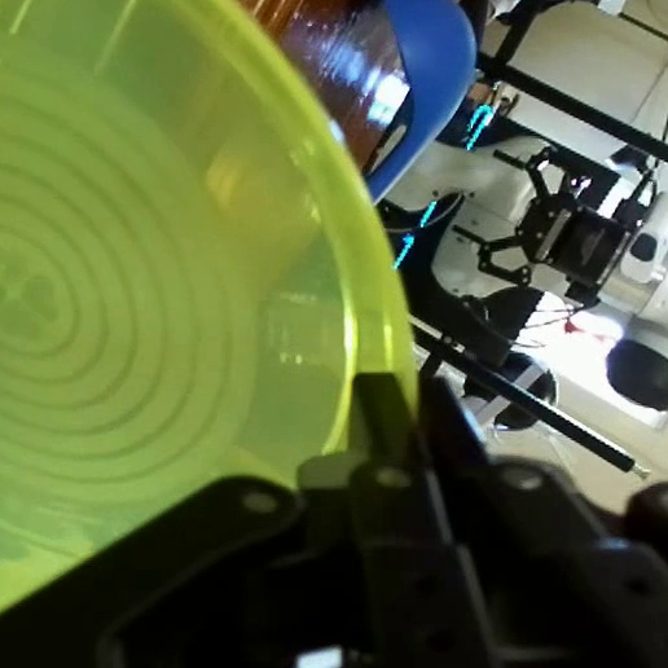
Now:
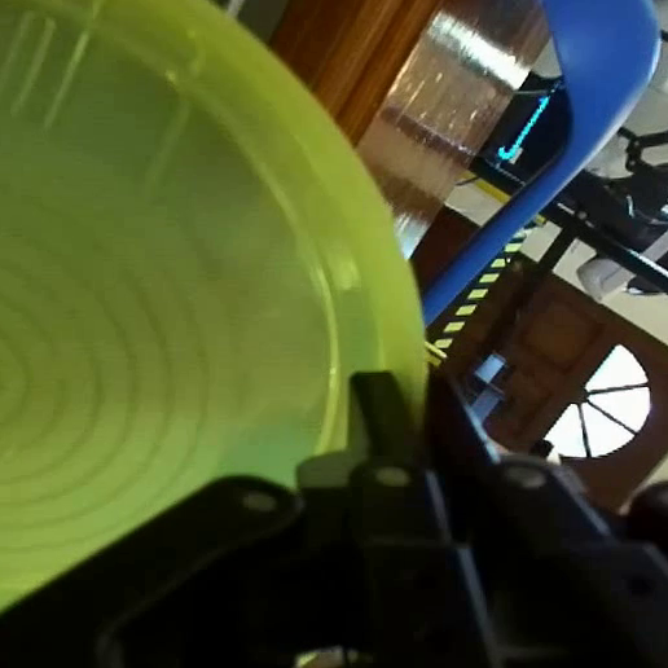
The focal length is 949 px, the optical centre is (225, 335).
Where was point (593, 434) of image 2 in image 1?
hidden
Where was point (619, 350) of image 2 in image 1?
hidden
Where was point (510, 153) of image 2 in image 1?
hidden
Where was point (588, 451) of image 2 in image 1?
hidden
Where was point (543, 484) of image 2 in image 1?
on the gripper
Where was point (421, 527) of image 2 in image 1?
on the gripper
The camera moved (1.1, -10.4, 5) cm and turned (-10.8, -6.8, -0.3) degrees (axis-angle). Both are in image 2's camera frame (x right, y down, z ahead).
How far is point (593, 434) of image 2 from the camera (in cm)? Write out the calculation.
Match in image 1: hidden, so can't triangulate
Depth by eye ≈ 473.7 cm
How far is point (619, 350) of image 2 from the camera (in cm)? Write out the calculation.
Match in image 1: hidden, so can't triangulate
Depth by eye ≈ 455.3 cm
